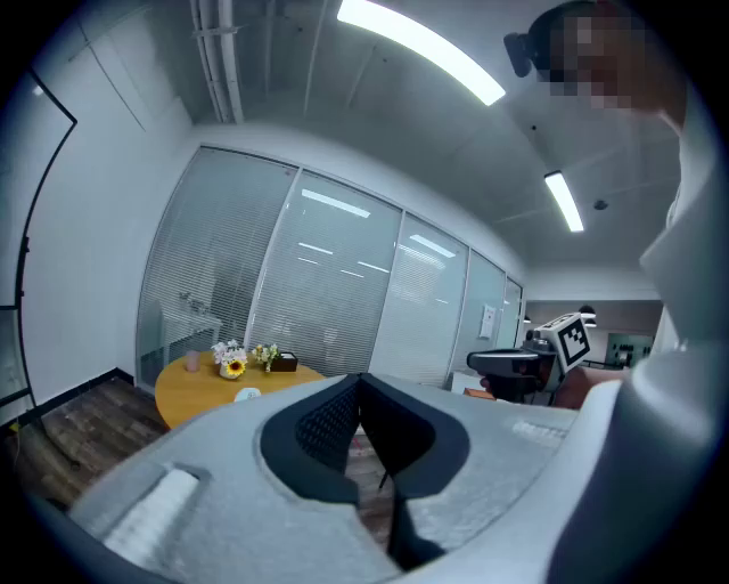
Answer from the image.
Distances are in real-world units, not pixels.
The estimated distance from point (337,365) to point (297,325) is 0.51 m.
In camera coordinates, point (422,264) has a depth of 1.83 m.
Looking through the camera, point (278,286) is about 1.33 m away.
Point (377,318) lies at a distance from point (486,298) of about 1.89 m.
